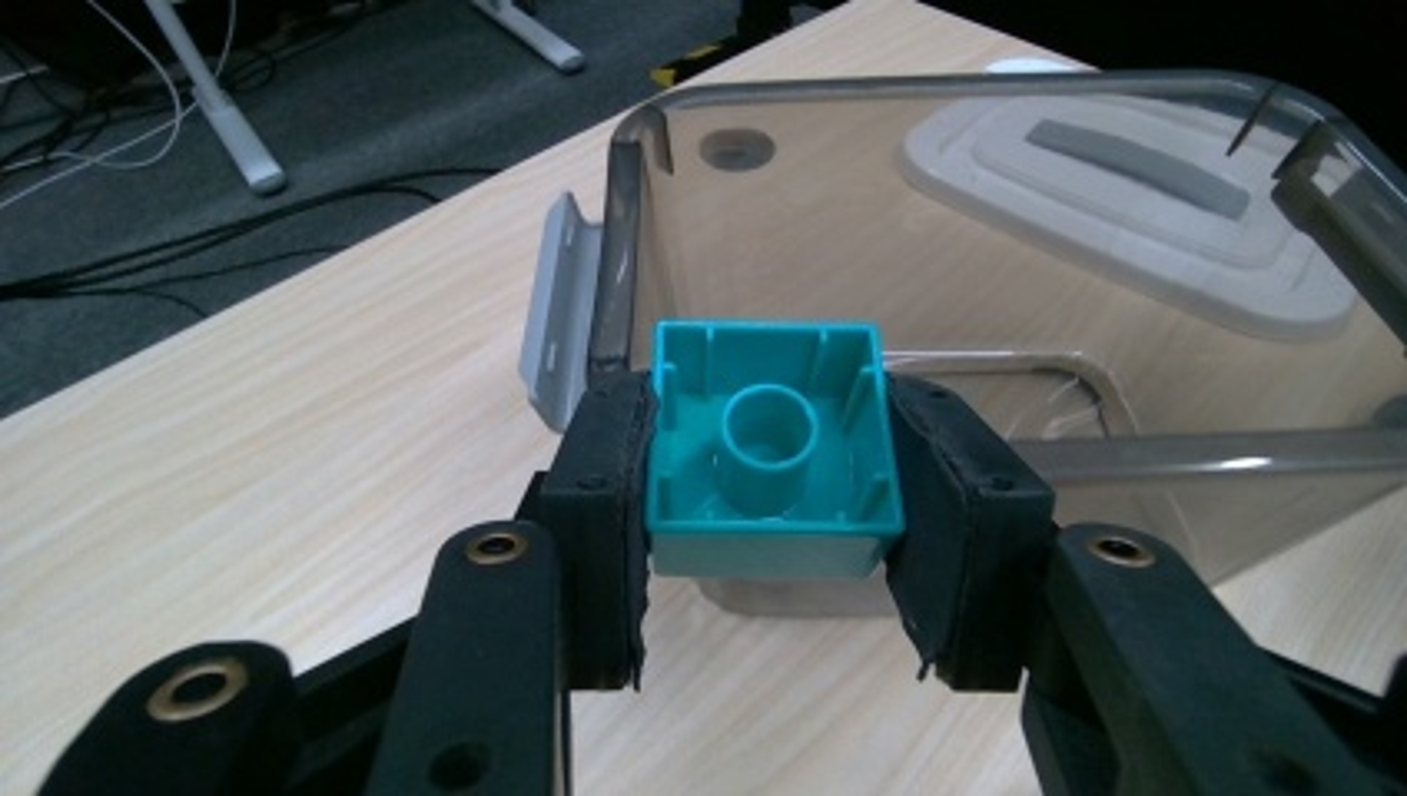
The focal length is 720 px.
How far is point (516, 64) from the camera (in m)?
1.824
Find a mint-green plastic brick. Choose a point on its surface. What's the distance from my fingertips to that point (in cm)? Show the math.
Where the fingertips would meet: at (764, 446), depth ≈ 11.4 cm
Mint-green plastic brick: at (768, 475), depth ≈ 9.2 cm
Forward = object depth - fingertip depth = 9.2 - 11.4 = -2.2 cm
Right of the fingertips ≈ -0.1 cm
Down from the fingertips ≈ 0.2 cm
Distance = sqrt(forward^2 + right^2 + down^2) = sqrt((-2.2)^2 + (-0.1)^2 + 0.2^2) = 2.2 cm
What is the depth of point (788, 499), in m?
0.097
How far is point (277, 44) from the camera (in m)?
1.899
